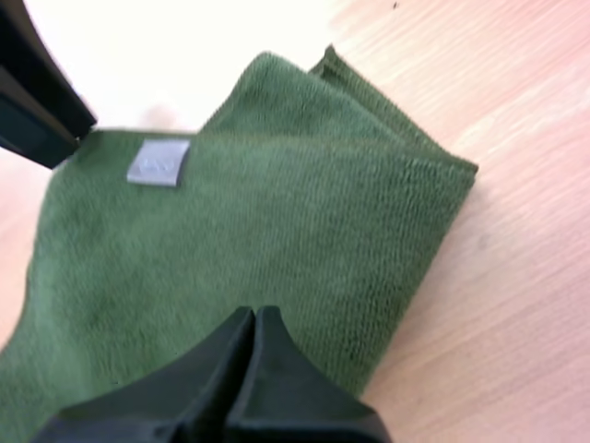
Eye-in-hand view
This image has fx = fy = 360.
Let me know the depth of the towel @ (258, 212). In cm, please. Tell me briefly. Depth: 15.4 cm.
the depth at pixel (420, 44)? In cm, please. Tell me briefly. 20.6 cm, roughly.
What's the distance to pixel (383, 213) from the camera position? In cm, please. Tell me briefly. 14.4 cm.
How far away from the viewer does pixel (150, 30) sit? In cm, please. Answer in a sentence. That's 27.3 cm.
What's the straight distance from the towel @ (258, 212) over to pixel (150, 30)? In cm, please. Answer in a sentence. I'd say 21.0 cm.
